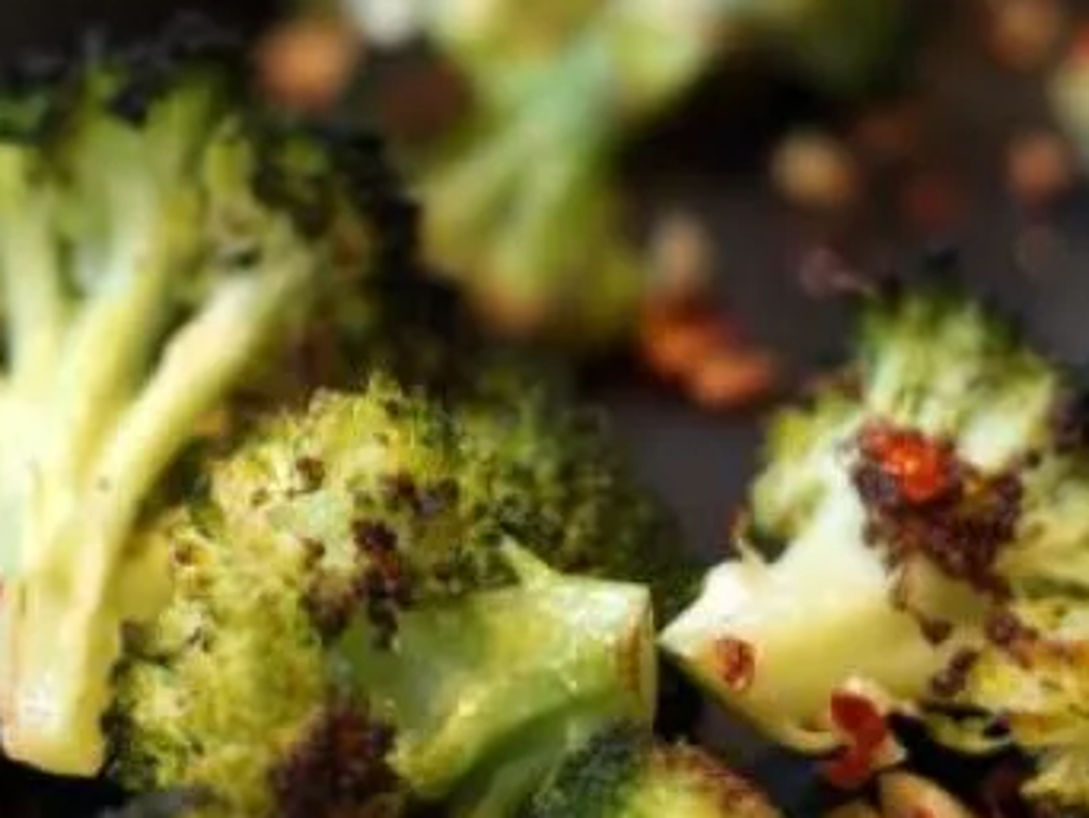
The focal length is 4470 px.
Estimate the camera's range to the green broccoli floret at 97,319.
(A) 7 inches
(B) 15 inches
B
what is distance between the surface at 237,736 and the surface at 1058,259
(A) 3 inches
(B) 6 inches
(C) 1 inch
B
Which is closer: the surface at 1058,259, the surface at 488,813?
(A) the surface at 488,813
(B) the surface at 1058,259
A
